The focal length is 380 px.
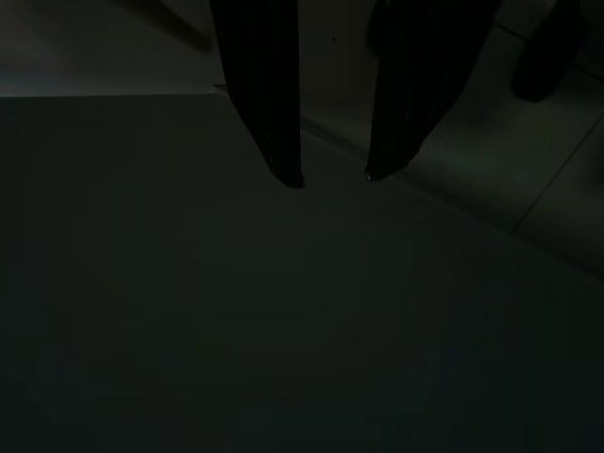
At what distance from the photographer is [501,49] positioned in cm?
56.7

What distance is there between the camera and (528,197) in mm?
635

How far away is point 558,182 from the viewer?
0.617 m

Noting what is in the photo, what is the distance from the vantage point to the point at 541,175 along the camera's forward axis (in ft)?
2.030

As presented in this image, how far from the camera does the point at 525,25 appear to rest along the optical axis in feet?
1.802
